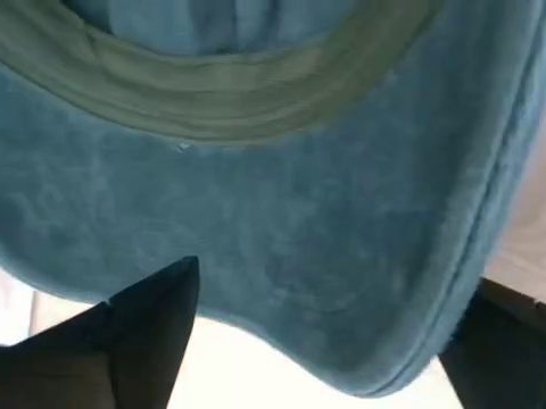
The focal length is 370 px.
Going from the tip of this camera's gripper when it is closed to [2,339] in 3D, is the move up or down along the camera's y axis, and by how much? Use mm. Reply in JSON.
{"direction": "down", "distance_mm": 73}

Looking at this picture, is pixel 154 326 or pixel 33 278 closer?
pixel 154 326

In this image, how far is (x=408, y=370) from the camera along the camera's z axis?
3.50 inches

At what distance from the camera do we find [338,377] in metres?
0.105

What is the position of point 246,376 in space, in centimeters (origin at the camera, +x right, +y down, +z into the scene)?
(-1.2, 7.8, 16.5)

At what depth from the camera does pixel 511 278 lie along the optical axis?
0.103 metres

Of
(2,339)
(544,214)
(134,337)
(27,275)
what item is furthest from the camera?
(2,339)

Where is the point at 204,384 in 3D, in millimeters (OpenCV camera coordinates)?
(-34, 89, 178)

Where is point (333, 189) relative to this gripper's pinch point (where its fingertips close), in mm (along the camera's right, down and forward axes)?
(11, -24, 9)

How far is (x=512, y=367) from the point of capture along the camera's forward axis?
0.068 meters

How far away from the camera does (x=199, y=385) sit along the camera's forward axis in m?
0.180

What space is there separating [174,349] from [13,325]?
0.710ft

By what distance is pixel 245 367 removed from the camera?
0.539 feet

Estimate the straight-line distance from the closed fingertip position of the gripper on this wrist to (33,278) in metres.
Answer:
0.117

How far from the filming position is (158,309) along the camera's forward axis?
0.075m

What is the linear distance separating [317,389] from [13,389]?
5.30 inches

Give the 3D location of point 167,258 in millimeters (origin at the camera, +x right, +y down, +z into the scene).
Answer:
(-44, 22, 150)

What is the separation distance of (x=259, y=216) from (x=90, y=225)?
7.6 cm

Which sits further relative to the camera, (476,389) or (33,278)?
(33,278)

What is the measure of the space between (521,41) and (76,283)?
166 mm

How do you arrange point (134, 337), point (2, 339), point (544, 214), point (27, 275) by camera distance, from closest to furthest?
point (134, 337) → point (544, 214) → point (27, 275) → point (2, 339)

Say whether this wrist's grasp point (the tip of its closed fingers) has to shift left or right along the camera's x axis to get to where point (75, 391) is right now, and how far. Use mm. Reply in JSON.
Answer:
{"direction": "left", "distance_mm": 36}

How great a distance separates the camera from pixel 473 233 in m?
0.075

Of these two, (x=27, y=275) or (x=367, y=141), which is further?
(x=27, y=275)

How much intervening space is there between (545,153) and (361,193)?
0.047m

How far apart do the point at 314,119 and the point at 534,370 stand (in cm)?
8.4

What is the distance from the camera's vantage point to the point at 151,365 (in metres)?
0.073
